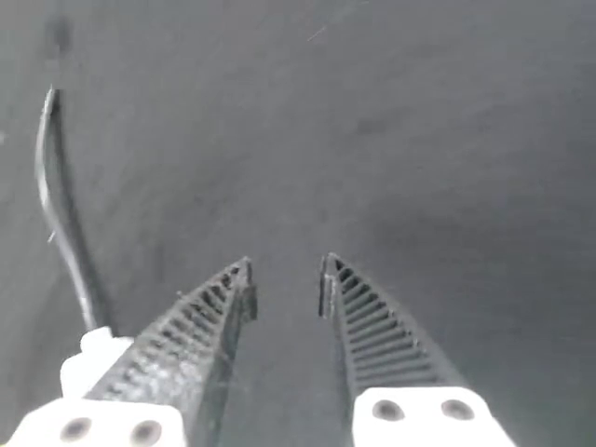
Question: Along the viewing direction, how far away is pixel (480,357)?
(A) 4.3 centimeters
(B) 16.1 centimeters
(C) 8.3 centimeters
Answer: (B) 16.1 centimeters

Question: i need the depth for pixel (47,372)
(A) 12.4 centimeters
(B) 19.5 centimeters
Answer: (B) 19.5 centimeters

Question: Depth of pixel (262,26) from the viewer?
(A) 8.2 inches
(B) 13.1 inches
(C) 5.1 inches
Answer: (A) 8.2 inches

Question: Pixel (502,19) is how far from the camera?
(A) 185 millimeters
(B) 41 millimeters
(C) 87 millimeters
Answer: (A) 185 millimeters

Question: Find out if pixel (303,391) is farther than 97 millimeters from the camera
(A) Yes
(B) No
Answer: (A) Yes

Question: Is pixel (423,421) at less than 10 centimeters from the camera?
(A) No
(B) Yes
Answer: (B) Yes

